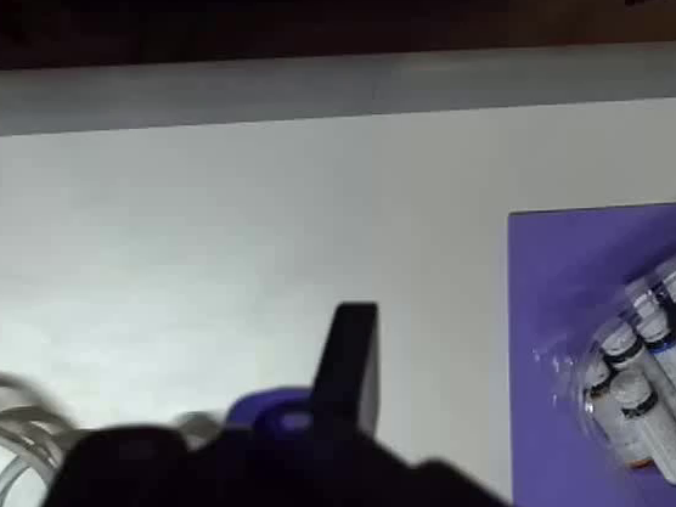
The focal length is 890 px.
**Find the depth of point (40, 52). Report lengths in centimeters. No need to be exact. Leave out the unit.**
124

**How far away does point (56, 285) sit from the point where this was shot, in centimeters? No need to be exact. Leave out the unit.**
52

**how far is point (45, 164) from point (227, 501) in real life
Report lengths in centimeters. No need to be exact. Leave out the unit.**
43

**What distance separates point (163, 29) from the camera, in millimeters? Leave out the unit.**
1248

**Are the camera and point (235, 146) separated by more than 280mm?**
yes

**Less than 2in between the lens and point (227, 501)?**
no

